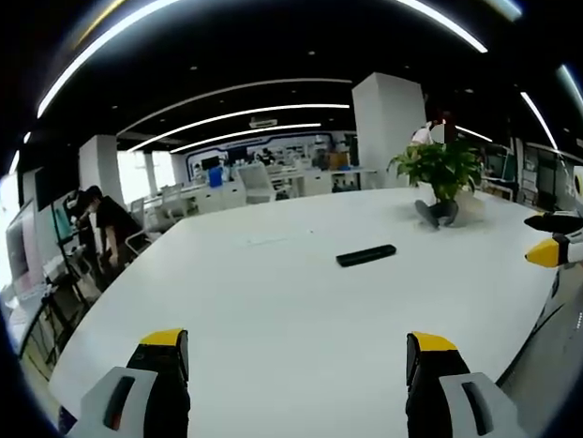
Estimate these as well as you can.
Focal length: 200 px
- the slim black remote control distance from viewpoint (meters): 0.426
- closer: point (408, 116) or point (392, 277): point (392, 277)
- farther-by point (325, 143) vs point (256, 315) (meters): 4.813
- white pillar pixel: (389, 120)
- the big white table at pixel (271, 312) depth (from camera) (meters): 0.306
